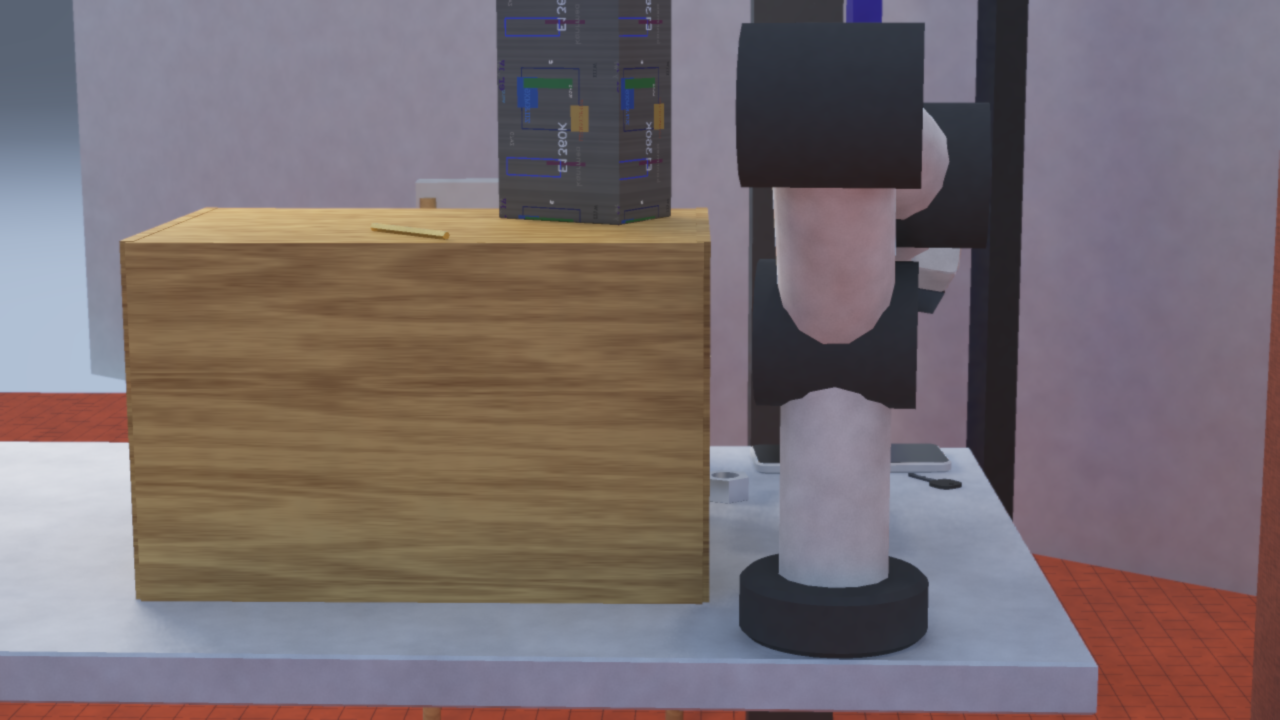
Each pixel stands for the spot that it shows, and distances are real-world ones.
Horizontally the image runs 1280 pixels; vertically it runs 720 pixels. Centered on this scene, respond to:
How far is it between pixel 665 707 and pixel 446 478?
0.20 metres

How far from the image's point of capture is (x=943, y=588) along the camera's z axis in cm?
123.0

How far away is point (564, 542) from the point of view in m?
1.19

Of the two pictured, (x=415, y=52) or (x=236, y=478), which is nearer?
(x=236, y=478)

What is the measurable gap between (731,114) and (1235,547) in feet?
4.91

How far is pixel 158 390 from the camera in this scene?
1.18 m

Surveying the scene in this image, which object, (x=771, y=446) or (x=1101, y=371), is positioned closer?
(x=771, y=446)

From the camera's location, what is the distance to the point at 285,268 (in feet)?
3.84

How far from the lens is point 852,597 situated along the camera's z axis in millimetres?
1090

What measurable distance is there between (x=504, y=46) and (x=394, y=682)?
1.396ft

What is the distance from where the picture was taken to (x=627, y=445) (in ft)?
3.88

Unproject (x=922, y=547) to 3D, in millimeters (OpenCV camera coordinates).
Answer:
(188, 125, 1326)

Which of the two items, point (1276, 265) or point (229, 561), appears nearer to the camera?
point (229, 561)

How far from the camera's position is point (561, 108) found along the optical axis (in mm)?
1271

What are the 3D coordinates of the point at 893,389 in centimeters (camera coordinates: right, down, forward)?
(13.8, 1.6, 108.5)

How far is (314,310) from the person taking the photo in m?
1.17

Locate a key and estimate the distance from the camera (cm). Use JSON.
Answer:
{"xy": [938, 482], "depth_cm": 149.9}

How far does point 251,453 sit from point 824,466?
0.35 metres
